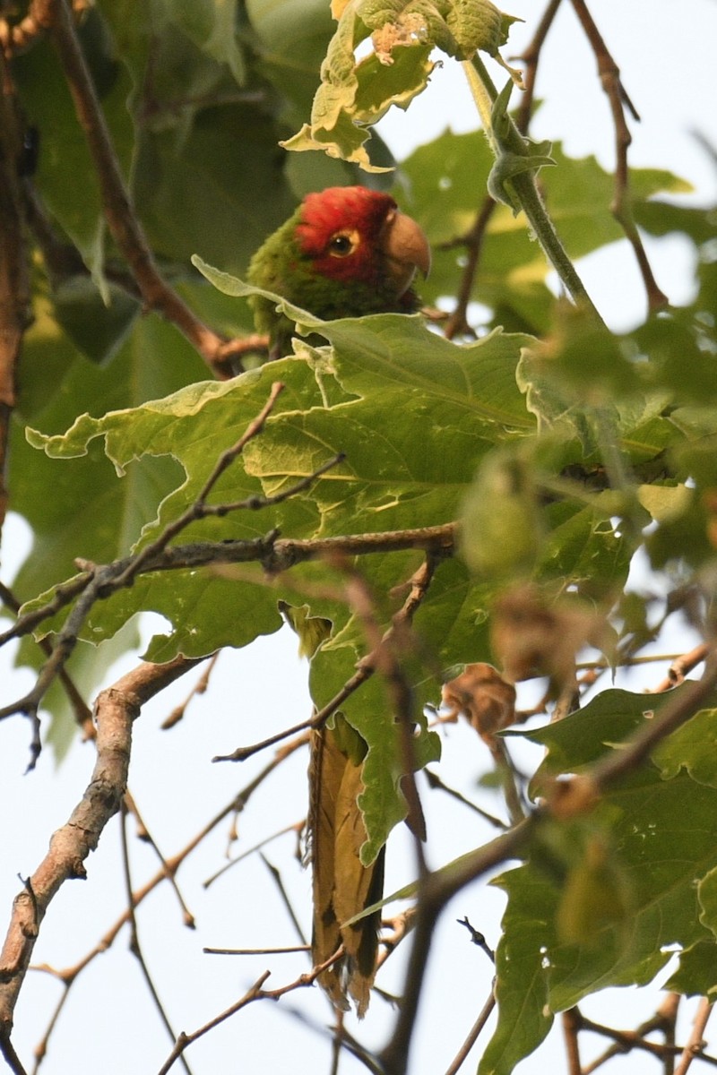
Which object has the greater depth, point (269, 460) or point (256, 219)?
point (256, 219)
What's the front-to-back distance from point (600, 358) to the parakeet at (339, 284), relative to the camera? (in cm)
38.4
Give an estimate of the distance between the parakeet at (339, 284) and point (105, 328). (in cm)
13.3
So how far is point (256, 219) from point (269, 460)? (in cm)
24.9
